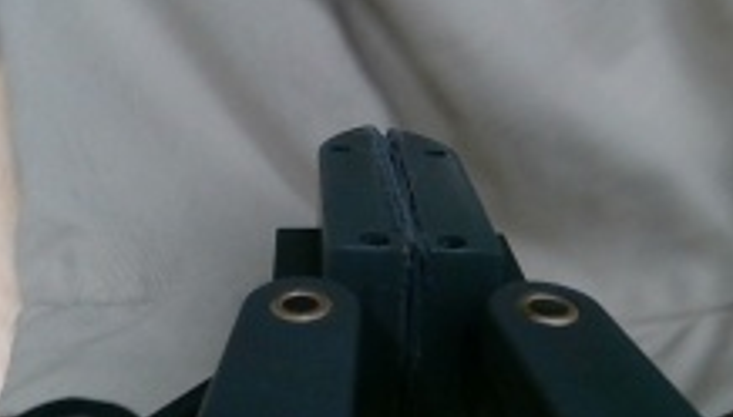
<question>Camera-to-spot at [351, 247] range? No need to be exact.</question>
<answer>Its depth is about 8cm.</answer>
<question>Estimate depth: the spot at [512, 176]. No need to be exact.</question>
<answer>Somewhere near 16cm.</answer>
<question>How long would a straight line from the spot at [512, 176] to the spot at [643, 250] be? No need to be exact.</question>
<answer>Roughly 3cm in a straight line.</answer>
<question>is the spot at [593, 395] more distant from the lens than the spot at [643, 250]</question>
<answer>no</answer>
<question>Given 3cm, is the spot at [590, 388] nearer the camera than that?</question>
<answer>no</answer>
